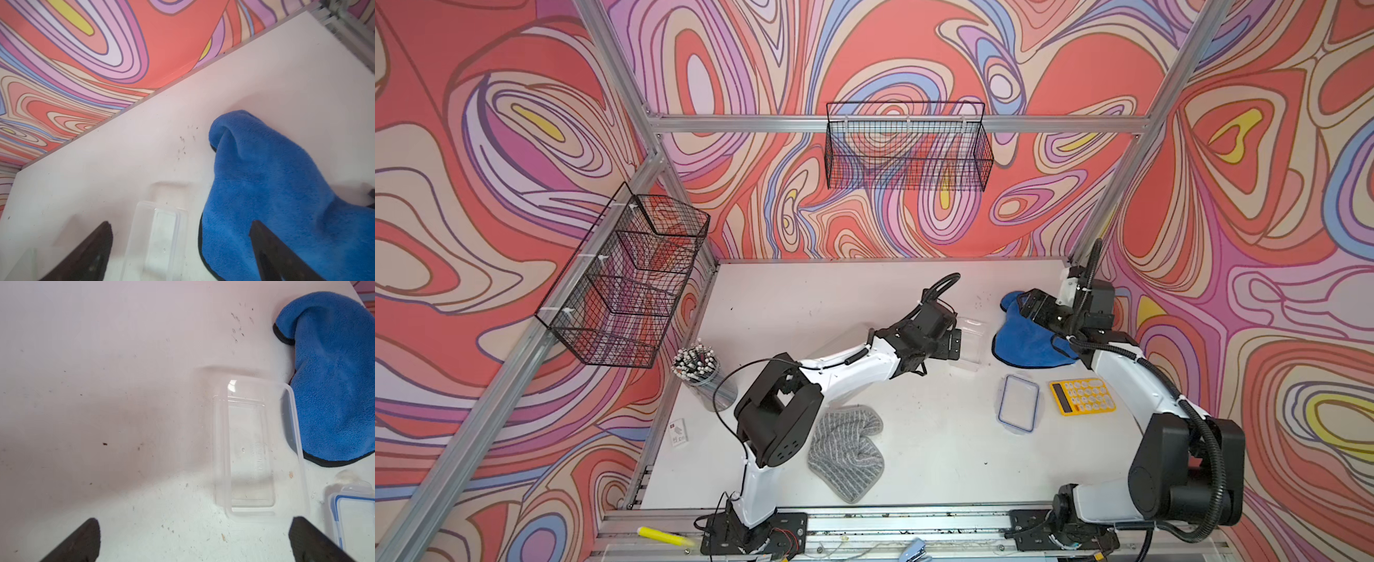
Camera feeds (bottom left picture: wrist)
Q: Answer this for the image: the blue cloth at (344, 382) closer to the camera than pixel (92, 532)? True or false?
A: False.
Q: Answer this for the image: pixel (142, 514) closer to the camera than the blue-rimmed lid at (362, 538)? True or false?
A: True.
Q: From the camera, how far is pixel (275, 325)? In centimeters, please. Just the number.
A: 30.6
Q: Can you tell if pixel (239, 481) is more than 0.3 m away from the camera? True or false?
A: False.
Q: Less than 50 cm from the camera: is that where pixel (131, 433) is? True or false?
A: True.
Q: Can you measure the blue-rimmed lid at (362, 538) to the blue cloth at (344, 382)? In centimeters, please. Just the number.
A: 18.3
